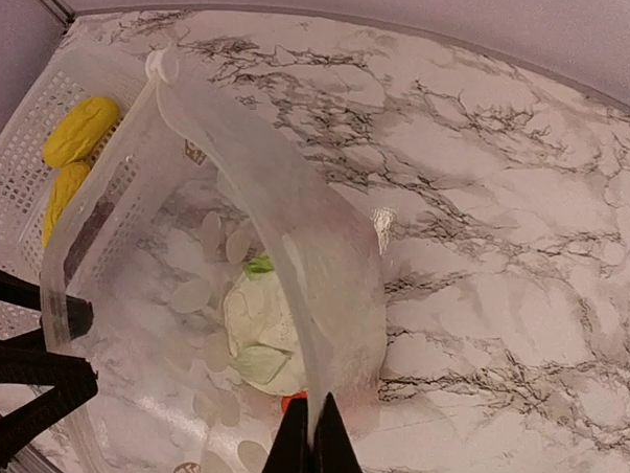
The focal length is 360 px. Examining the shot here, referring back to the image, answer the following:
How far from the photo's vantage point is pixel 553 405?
296mm

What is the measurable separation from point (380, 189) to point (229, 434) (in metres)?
0.285

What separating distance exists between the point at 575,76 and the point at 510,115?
0.142m

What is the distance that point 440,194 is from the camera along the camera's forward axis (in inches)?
13.96

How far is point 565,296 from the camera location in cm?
31.7

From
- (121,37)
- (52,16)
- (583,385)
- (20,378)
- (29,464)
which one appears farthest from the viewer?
(52,16)

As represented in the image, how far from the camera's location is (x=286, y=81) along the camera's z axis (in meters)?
0.403

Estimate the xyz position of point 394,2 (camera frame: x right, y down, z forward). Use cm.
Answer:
(10.4, -29.5, 38.5)

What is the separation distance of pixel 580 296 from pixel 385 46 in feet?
1.209

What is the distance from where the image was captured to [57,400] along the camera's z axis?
97 mm

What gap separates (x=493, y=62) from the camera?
37.7cm

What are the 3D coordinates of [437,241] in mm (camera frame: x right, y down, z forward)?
(122, 5, 346)

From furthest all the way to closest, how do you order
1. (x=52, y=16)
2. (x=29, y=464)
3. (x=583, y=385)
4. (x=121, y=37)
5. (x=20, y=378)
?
(x=52, y=16) → (x=121, y=37) → (x=29, y=464) → (x=583, y=385) → (x=20, y=378)

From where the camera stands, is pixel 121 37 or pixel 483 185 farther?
pixel 121 37

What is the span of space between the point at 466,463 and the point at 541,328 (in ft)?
0.517

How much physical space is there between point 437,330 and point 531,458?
0.190 meters

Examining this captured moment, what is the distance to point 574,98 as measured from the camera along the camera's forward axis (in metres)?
0.355

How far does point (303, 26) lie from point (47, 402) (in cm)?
47.3

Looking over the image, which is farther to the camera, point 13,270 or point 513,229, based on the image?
point 13,270

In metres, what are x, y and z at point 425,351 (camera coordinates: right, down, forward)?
(0.108, 0.110, 0.327)

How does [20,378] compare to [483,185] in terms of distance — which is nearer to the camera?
[20,378]

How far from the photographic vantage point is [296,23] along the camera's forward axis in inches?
16.60

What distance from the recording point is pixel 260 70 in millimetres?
412
